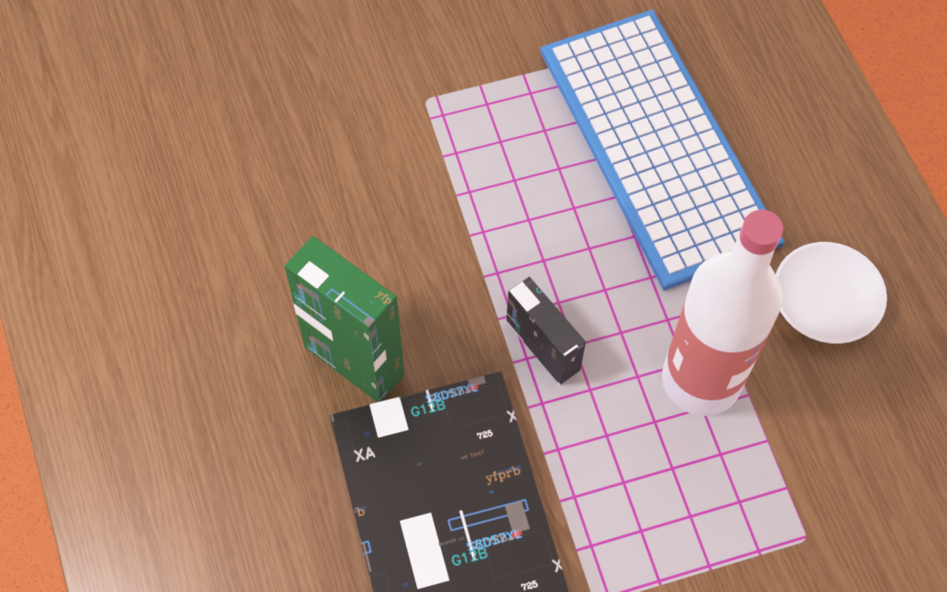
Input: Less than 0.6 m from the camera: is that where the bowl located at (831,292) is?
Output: No.
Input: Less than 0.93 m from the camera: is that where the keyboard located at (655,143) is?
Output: No.
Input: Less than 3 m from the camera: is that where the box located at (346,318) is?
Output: Yes.
